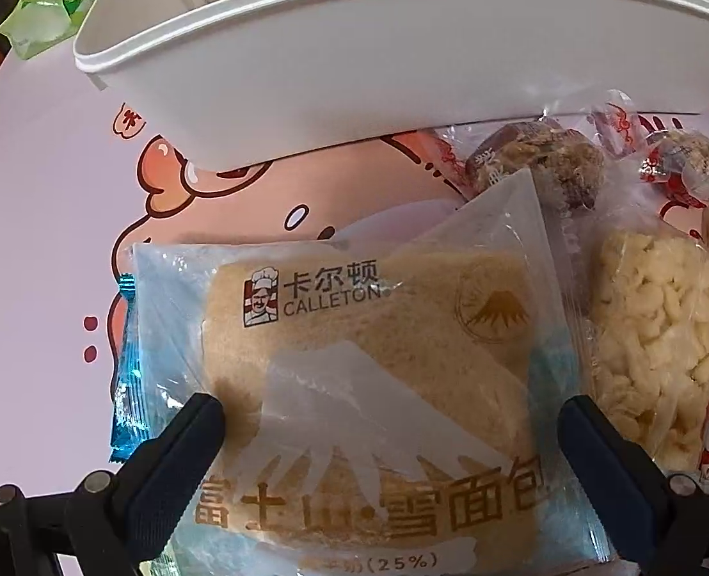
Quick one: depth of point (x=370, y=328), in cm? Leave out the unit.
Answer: 9.9
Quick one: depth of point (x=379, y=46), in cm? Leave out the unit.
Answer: 10.3
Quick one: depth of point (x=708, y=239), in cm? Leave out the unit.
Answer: 12.7
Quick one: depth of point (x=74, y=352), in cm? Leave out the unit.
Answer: 15.2
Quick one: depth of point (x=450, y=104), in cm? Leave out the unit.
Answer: 13.8
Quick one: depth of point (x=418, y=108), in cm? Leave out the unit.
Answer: 13.9
